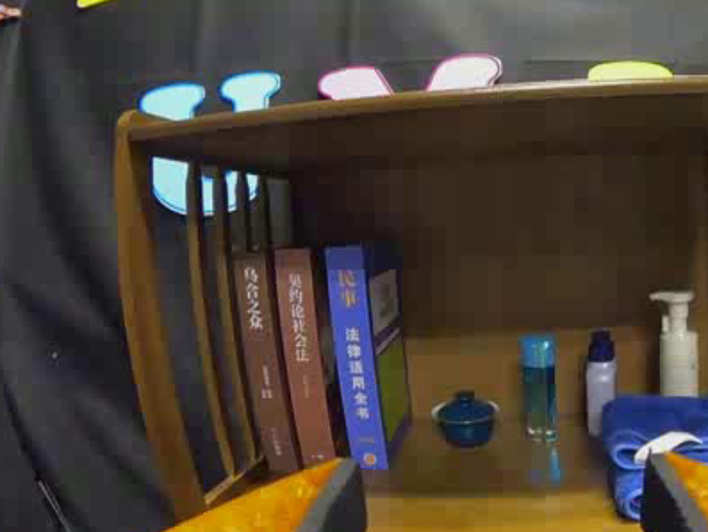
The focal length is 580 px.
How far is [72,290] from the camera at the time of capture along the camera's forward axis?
1229 mm

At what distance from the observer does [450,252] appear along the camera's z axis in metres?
0.72

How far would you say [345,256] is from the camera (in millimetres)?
579

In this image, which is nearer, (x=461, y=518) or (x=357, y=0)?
(x=461, y=518)

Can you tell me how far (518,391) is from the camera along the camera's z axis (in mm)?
707

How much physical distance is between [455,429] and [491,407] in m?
0.05

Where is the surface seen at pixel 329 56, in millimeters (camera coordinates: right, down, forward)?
(-66, -465, 1083)

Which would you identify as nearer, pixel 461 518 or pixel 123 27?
pixel 461 518

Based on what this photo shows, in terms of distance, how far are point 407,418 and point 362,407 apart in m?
0.14

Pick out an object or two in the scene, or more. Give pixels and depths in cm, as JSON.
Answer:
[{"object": "small blue lidded pot", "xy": [464, 420], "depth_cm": 60.6}, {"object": "countertop", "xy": [489, 511], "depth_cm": 46.9}, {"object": "pump bottle", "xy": [676, 347], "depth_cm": 56.0}, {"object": "small bottle", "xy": [600, 381], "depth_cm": 58.2}]

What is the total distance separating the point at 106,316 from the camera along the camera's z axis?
1.22 metres

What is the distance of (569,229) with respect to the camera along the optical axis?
2.241 ft

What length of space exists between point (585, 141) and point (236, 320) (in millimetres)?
418

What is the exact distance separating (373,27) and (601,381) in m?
0.87

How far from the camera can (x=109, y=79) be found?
118.4 centimetres

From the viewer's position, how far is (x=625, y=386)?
2.208ft

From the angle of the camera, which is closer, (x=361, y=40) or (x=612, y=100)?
(x=612, y=100)

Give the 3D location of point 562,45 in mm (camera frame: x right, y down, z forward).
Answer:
(379, -481, 981)
